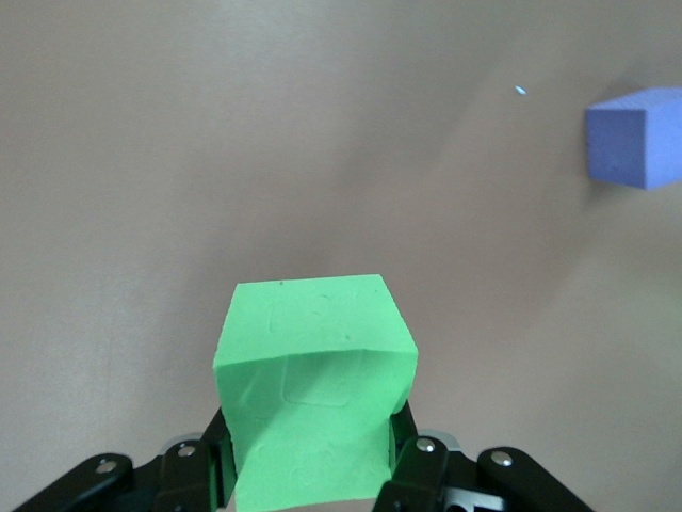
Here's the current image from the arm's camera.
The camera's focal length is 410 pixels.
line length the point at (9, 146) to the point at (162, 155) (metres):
0.10
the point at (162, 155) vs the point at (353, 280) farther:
point at (162, 155)
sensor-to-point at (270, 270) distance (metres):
0.33
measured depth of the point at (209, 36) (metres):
0.27
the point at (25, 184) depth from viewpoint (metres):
0.28
